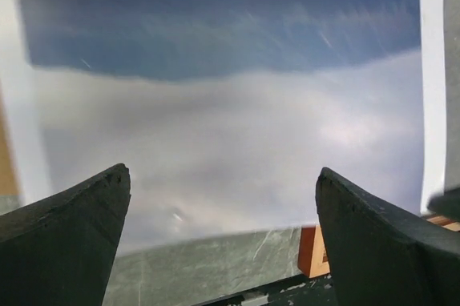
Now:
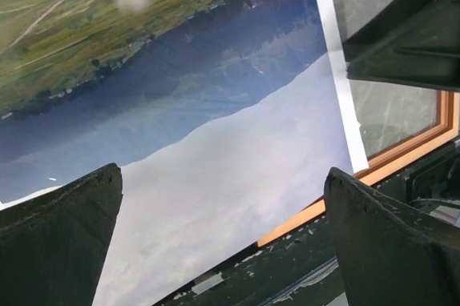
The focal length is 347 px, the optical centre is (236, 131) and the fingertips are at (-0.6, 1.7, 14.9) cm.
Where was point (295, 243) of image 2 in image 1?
[333, 284]
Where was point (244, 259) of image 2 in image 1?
[289, 287]
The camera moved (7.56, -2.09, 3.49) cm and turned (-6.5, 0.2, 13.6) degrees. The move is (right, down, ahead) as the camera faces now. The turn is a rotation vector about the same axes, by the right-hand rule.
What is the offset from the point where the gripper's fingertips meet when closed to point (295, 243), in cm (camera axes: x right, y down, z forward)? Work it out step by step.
Match in image 1: (333, 284)
Lens distortion: small
Corrected for the turn = (333, 284) rotated by (6.5, -0.2, -13.6) degrees = (355, 214)
Parallax in x = 355 - 295 = 60 px
Pixels from centre = 355 - 236 = 119 px
Depth = (focal length * move right - pixels from centre * move ahead) / parallax = (347 * 7.56 - 119 * 3.49) / 60 = (2623.32 - 415.31) / 60 = 2208.01 / 60 = 36.8 cm
Right of the camera = (x - centre x) * depth / focal length = (295 - 236) * 36.8 / 347 = 6.3 cm
Down from the camera = (y - centre y) * depth / focal length = (243 - 131) * 36.8 / 347 = 11.9 cm
Offset = (right, down, depth) - fingertips = (6.3, 11.9, 36.8) - (-0.6, 1.7, 14.9) = (6.9, 10.2, 21.9) cm
Between the fingers? no
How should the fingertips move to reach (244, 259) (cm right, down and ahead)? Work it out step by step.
Match in image 1: (289, 287)
Lens distortion: small
Corrected for the turn = (289, 287) rotated by (6.5, -0.2, -13.6) degrees = (315, 226)
Parallax in x = 315 - 244 = 71 px
Pixels from centre = 315 - 236 = 79 px
Depth = (focal length * move right - pixels from centre * move ahead) / parallax = (347 * 7.56 - 79 * 3.49) / 71 = (2623.32 - 275.71) / 71 = 2347.61 / 71 = 33.1 cm
Right of the camera = (x - centre x) * depth / focal length = (244 - 236) * 33.1 / 347 = 0.8 cm
Down from the camera = (y - centre y) * depth / focal length = (259 - 131) * 33.1 / 347 = 12.2 cm
Offset = (right, down, depth) - fingertips = (0.8, 12.2, 33.1) - (-0.6, 1.7, 14.9) = (1.4, 10.5, 18.2) cm
Between the fingers? no
